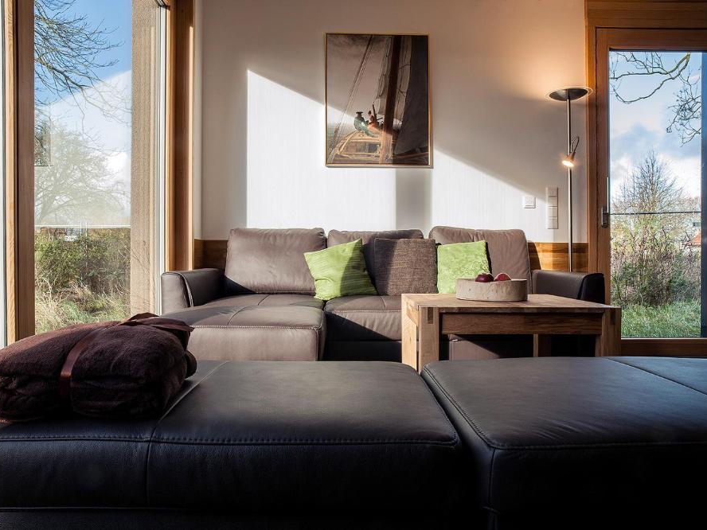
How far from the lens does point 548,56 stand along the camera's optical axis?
3.94m

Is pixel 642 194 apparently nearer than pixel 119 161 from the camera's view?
No

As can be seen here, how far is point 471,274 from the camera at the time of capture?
3.23 m

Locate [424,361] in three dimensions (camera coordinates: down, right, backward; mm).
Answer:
(380, 279, -2025)

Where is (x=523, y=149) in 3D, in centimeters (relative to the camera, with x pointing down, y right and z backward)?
(-88, 129, -393)

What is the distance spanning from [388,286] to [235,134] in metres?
1.66

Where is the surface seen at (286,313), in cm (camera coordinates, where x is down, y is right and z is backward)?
(23, -32, -245)

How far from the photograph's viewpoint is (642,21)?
3.90m

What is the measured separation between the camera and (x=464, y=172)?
3902 millimetres

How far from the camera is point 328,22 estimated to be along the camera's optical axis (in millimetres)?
3854

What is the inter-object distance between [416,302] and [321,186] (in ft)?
6.29

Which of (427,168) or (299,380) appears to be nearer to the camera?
(299,380)

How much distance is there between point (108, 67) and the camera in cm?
263

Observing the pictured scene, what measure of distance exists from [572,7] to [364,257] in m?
2.53

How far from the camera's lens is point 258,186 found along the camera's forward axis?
12.6 ft

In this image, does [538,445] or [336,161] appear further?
[336,161]

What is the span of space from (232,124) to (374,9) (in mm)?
1378

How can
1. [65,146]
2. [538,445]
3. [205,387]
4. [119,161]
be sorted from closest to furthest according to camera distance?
[538,445], [205,387], [65,146], [119,161]

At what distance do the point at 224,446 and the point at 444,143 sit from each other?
3378 mm

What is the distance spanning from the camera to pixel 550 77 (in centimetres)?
394

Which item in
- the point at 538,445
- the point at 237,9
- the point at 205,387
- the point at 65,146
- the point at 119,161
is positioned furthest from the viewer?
the point at 237,9

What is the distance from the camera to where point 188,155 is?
3.58 m

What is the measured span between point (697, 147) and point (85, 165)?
4185mm
